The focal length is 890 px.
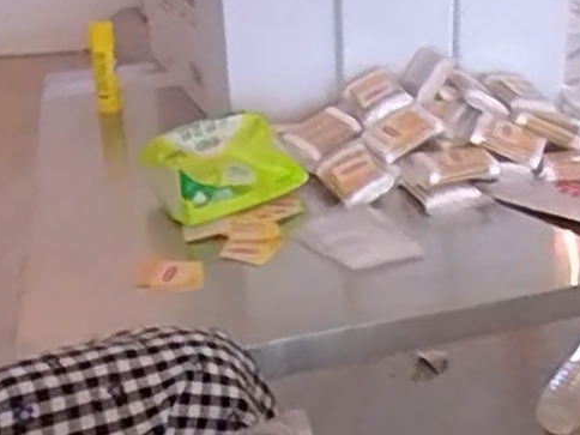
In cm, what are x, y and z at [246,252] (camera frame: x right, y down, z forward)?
(-3.8, 3.0, 79.3)

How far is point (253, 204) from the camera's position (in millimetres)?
853

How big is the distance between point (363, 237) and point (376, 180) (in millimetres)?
83

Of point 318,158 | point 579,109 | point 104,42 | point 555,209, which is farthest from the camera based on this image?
point 104,42

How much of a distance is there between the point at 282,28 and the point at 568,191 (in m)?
0.398

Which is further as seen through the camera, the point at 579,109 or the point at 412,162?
the point at 579,109

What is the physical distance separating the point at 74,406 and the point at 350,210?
0.378 metres

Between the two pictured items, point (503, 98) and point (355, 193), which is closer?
point (355, 193)

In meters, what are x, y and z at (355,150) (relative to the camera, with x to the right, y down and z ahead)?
(0.066, -0.068, 0.901)

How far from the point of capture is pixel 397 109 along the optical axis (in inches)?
36.33

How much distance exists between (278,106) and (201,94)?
0.107 metres

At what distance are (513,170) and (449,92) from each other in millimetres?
131

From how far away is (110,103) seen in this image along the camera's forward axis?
1170 millimetres

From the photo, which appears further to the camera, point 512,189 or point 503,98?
point 503,98

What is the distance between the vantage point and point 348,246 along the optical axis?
0.787m

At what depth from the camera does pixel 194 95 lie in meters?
1.167

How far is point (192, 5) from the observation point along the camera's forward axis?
1.071 meters

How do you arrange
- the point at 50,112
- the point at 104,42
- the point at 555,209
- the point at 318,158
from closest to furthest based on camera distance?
1. the point at 555,209
2. the point at 318,158
3. the point at 104,42
4. the point at 50,112

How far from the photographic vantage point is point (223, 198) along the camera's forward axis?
0.838 meters

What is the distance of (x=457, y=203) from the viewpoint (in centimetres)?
83.3

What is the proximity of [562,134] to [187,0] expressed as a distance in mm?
482

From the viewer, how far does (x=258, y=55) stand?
1.078 meters

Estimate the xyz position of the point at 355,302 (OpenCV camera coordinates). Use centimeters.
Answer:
(7.2, 9.3, 98.5)
